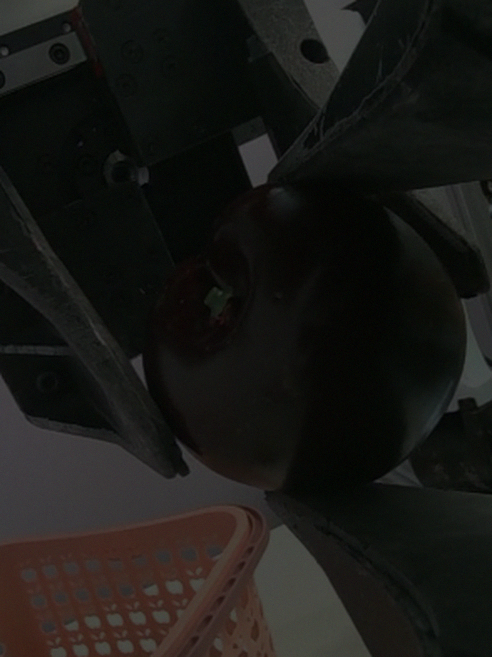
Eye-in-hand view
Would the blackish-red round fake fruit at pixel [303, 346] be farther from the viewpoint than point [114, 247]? No.
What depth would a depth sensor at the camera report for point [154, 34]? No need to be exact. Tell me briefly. 192 millimeters from the camera.
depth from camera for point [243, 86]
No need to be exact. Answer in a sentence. It's roughly 203 millimeters from the lens.
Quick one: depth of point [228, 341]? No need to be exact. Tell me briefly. Roughly 116 millimeters from the viewpoint.
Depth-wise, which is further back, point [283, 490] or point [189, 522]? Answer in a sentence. It's point [189, 522].
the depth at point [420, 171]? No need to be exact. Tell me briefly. Looks like 124 millimeters.
